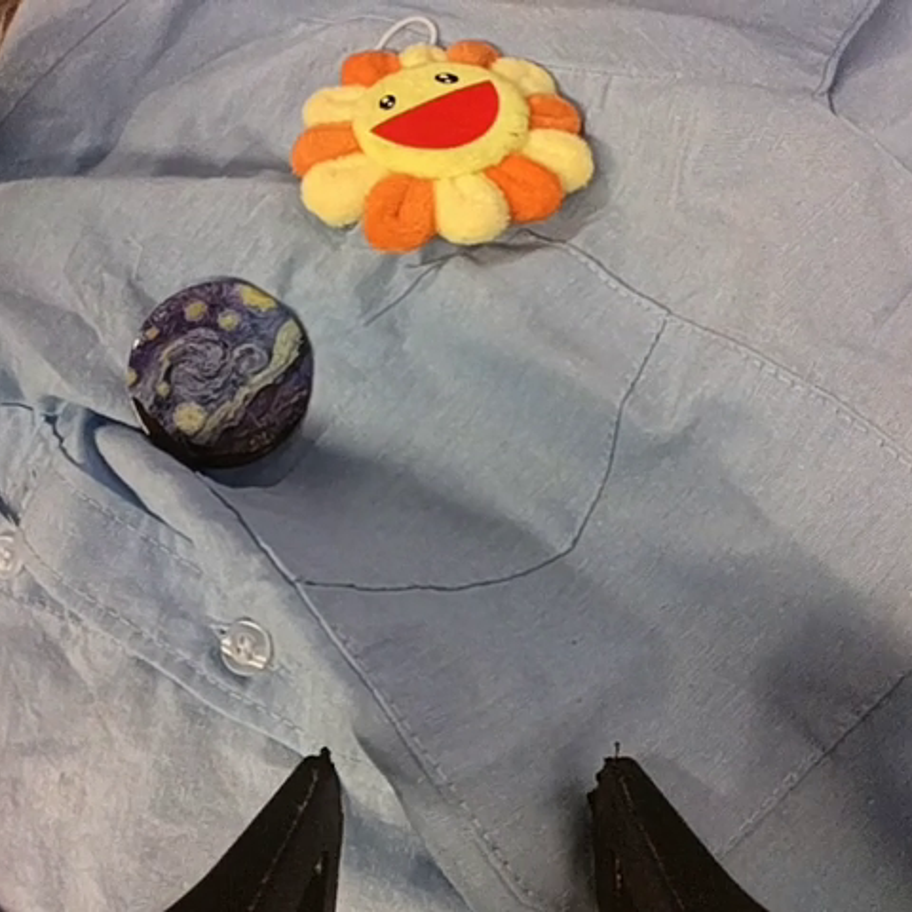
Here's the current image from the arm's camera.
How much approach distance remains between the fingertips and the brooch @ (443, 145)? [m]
0.085 m.
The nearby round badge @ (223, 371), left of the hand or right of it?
Left!
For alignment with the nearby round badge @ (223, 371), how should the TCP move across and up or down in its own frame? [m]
Move 0.057 m left and 0.044 m up.
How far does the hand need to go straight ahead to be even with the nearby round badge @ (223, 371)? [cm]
Around 7.4 cm forward.
